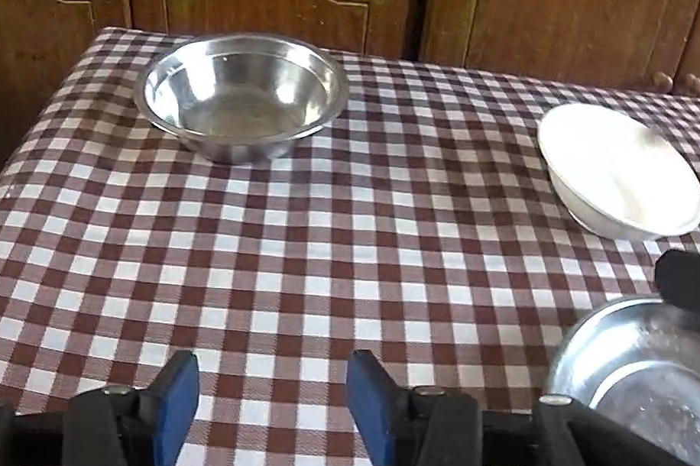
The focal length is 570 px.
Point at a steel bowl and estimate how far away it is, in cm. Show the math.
Pixel: (244, 95)
Endpoints: (134, 99), (347, 99)
Size in pixels = 347 - 134 = 213 px
Physical size ~ 16.7 cm
Distance = focal length * physical size / size in pixels = 570 * 16.7 / 213 = 44.7 cm
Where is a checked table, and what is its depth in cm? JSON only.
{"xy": [277, 263], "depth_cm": 37.5}
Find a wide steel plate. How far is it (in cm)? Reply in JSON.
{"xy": [682, 401], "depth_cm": 29.0}
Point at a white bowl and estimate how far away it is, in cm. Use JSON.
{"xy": [620, 172], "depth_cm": 42.9}
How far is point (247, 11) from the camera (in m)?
0.710
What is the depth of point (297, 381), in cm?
31.4
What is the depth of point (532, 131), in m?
0.494
